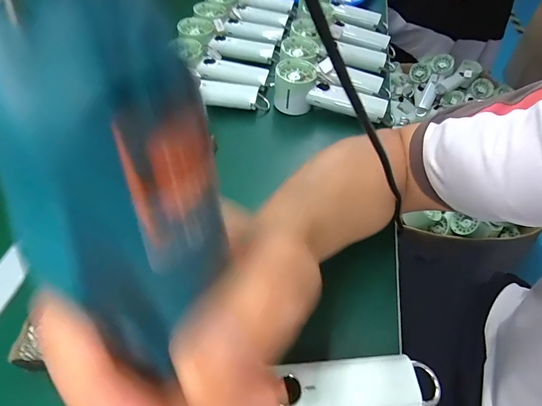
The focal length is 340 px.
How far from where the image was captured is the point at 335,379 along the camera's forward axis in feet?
0.855

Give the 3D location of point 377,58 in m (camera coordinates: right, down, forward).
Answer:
(0.194, -0.261, 0.593)

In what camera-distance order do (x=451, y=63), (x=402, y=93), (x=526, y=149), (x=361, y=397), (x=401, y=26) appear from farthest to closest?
(x=401, y=26), (x=402, y=93), (x=451, y=63), (x=361, y=397), (x=526, y=149)

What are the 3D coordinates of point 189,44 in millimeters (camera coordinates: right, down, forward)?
(-139, -275, 583)

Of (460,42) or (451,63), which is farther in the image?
(460,42)

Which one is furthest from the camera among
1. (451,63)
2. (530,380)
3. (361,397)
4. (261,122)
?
(451,63)

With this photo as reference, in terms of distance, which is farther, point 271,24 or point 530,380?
point 271,24

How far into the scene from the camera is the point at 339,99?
49.6 centimetres

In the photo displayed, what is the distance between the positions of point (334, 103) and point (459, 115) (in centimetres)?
24.1

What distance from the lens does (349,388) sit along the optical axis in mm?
257

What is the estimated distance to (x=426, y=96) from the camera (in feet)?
3.413

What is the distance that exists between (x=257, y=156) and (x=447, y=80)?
2.391 ft

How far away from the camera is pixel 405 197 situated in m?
0.341

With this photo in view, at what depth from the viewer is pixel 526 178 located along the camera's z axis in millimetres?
230

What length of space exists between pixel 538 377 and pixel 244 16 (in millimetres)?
725

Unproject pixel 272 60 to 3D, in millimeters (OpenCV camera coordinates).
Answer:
(5, -264, 618)

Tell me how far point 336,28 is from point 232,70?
22.5 cm

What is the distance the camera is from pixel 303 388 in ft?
0.842

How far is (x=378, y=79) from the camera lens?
0.536 meters

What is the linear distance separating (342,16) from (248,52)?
0.227 metres

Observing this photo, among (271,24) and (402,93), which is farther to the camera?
(402,93)

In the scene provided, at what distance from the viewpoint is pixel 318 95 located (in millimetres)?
501

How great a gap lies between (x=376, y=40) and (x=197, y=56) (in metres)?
0.331
